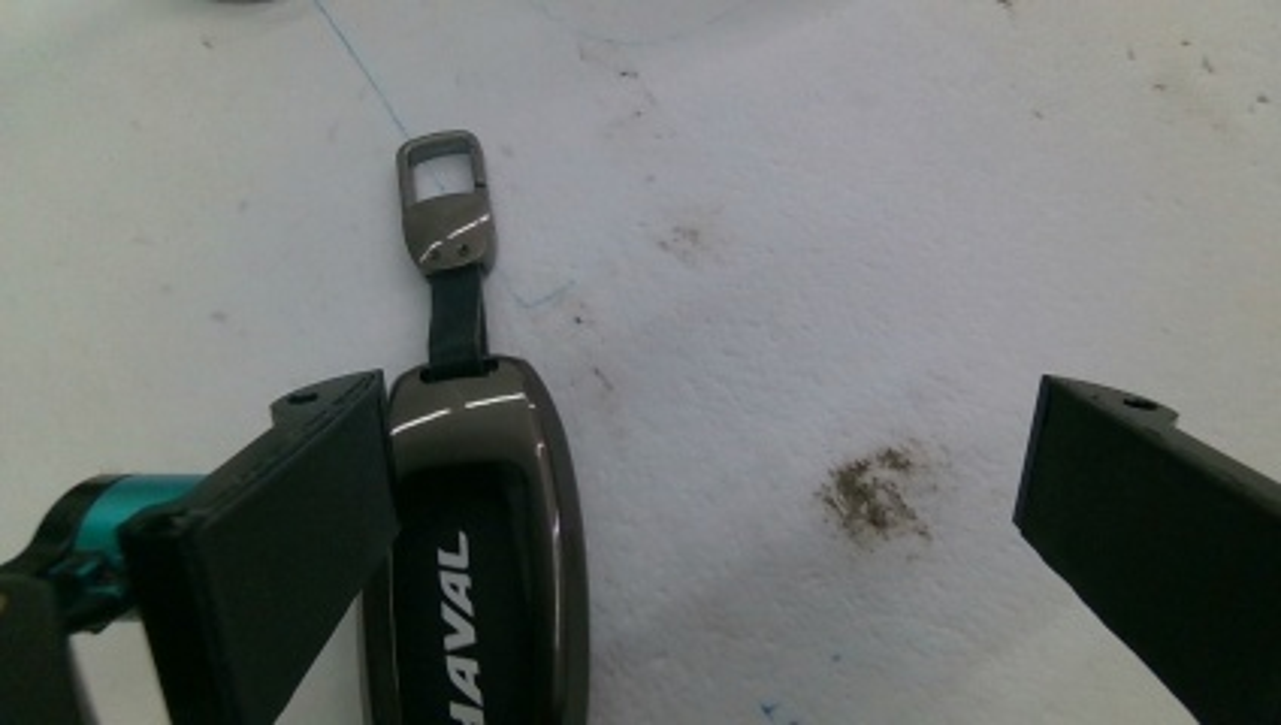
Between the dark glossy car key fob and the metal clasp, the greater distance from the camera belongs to the metal clasp.
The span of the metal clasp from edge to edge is 0.02 m.
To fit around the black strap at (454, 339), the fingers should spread 0.01 m.
